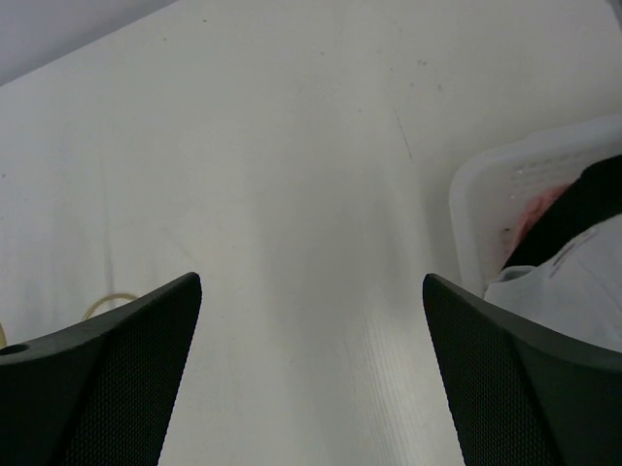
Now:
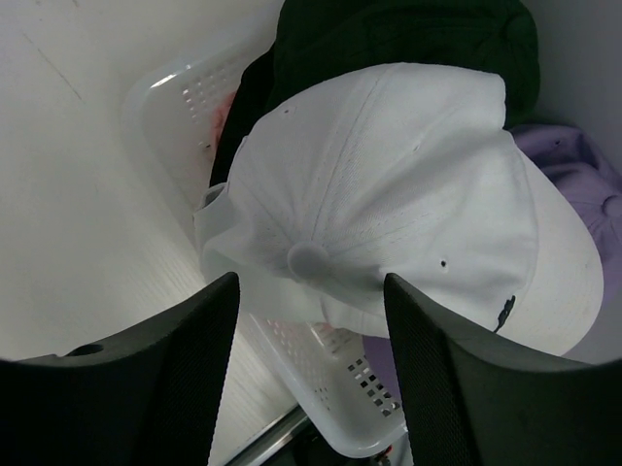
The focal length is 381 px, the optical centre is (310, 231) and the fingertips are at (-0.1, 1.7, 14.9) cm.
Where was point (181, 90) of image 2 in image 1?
[514, 170]
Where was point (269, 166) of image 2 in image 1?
out of view
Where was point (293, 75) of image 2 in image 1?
out of view
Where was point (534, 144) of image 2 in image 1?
out of view
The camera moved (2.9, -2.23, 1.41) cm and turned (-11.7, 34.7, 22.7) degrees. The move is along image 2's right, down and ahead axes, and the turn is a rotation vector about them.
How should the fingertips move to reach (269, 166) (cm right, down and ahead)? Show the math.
Same point in image 1: out of view, so can't triangulate
Depth ~ 17.1 cm
Right of the camera = (x - centre x) * depth / focal length = (269 - 310) * 17.1 / 381 = -1.8 cm
Down from the camera = (y - centre y) * depth / focal length = (166 - 231) * 17.1 / 381 = -2.9 cm
From the fingertips = (right, down, depth) - fingertips = (-1.8, -2.9, 17.1) - (-0.1, 1.7, 14.9) = (-1.7, -4.6, 2.2) cm
Is that point where the fingertips would close? no
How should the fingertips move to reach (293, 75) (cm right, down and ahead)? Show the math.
Same point in image 1: out of view, so can't triangulate
Depth ~ 21.8 cm
Right of the camera = (x - centre x) * depth / focal length = (293 - 310) * 21.8 / 381 = -1.0 cm
Down from the camera = (y - centre y) * depth / focal length = (75 - 231) * 21.8 / 381 = -8.9 cm
From the fingertips = (right, down, depth) - fingertips = (-1.0, -8.9, 21.8) - (-0.1, 1.7, 14.9) = (-0.9, -10.6, 6.9) cm
Is that point where the fingertips would close? no
